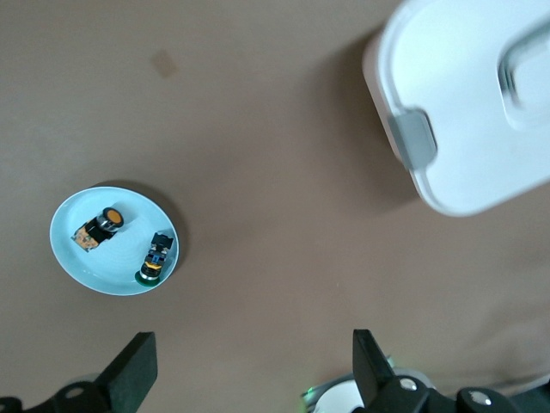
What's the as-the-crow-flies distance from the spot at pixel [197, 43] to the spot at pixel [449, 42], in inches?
Around 11.4 inches, point to point.
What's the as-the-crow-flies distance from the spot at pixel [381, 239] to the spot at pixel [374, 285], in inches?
Around 3.6 inches, point to point.
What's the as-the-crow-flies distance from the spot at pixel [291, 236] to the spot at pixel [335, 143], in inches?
Around 6.3 inches, point to point.
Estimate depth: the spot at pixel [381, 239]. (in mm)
Roughly 553 millimetres from the viewpoint.
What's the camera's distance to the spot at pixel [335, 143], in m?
About 0.483 metres.
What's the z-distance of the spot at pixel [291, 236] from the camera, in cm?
Depth: 53.7 centimetres.
